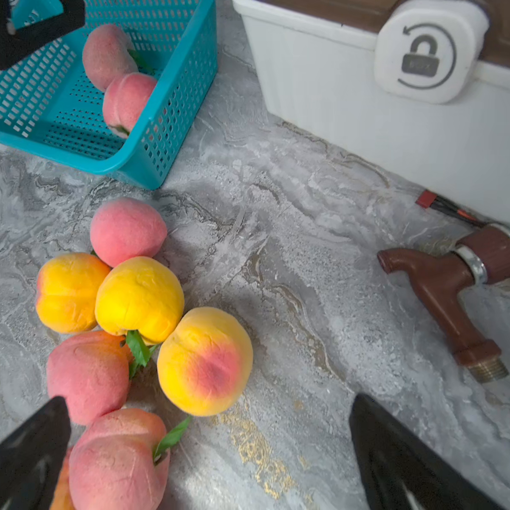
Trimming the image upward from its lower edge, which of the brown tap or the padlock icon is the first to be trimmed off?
The brown tap
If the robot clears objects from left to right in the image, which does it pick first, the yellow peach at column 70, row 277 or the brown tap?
The yellow peach
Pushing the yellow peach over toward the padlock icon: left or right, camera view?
Right
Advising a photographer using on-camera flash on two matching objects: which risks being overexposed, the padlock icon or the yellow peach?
The padlock icon
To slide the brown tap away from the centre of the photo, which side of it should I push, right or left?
Left
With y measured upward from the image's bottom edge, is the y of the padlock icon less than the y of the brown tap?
No
